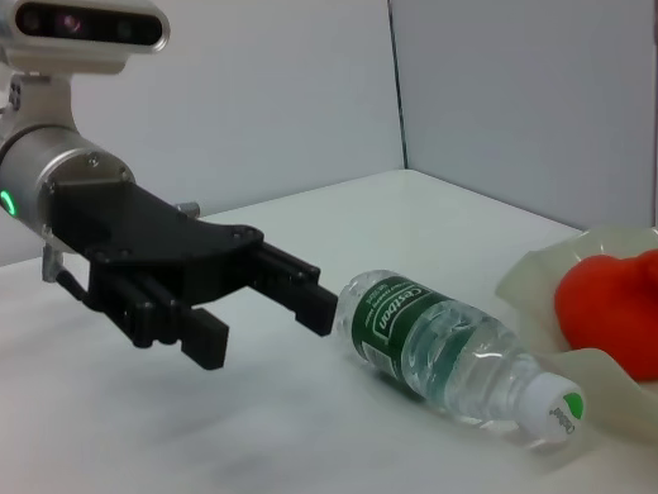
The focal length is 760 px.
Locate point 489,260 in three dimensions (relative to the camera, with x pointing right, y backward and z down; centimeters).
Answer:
(13.7, -65.0, 1.1)

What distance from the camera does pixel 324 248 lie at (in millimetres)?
730

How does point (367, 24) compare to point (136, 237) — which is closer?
point (136, 237)

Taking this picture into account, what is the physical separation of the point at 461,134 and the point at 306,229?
0.199m

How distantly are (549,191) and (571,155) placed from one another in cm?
5.2

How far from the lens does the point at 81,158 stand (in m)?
0.395

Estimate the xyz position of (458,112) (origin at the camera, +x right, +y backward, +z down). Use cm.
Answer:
(13.9, -82.2, -14.4)

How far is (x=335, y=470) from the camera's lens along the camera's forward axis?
0.407 meters

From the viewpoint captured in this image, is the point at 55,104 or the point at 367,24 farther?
the point at 367,24

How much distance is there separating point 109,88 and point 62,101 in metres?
0.422

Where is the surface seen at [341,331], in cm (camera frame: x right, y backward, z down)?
(0.8, -51.1, 5.7)

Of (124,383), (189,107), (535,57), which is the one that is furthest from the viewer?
(189,107)

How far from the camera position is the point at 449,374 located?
419mm

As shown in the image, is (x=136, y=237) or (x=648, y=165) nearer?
(x=136, y=237)

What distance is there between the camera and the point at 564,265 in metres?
0.501

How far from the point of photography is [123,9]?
37.1cm

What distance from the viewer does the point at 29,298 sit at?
2.321 ft

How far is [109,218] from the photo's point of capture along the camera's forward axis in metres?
0.368

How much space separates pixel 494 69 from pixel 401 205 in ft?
0.561

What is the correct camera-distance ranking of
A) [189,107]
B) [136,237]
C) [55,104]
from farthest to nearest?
[189,107]
[55,104]
[136,237]

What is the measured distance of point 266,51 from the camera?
2.816 ft

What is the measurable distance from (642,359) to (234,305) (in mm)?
324

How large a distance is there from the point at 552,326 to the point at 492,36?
14.62 inches
